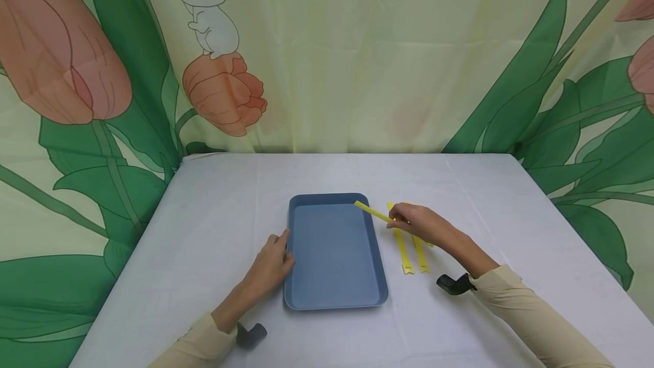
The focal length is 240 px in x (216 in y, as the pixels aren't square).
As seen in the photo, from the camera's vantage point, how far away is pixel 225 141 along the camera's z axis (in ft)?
2.458

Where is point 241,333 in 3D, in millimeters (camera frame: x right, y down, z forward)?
(-134, 267, 387)

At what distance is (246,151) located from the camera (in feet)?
2.501

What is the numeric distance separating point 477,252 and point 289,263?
0.323 metres

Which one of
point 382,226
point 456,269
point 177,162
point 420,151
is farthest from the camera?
point 420,151

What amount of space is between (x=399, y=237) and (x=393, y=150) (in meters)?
0.352

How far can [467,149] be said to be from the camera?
2.516 feet

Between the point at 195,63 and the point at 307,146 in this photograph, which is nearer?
the point at 195,63

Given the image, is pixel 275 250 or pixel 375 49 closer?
pixel 275 250

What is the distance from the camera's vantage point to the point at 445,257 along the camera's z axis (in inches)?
19.89

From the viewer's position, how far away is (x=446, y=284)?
42.2 cm

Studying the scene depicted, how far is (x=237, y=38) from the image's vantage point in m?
0.518

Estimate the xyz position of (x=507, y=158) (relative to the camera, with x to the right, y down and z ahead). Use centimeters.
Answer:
(58.1, -9.1, 75.5)

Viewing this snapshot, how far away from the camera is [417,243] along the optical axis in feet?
1.748

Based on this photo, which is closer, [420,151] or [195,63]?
[195,63]

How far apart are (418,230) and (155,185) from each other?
2.096 ft

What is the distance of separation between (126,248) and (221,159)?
337mm

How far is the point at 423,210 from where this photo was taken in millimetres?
452

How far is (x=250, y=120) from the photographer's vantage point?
0.693m

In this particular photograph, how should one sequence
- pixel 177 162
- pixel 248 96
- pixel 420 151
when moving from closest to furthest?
pixel 248 96 < pixel 177 162 < pixel 420 151

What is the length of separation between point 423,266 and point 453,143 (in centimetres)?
46.7

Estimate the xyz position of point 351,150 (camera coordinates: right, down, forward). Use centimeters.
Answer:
(8.8, -11.9, 76.4)

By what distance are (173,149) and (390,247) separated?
65.9cm
